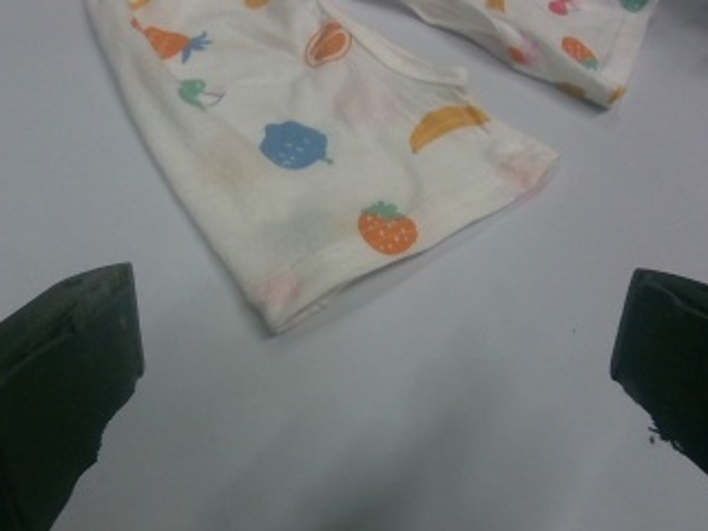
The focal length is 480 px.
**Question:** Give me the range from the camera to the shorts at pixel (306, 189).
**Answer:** 191 mm

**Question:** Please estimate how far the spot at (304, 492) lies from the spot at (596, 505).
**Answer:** 84 mm

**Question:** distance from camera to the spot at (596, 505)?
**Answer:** 139 mm

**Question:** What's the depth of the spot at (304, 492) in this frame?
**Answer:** 128 mm

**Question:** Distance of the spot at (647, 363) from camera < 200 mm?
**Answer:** yes

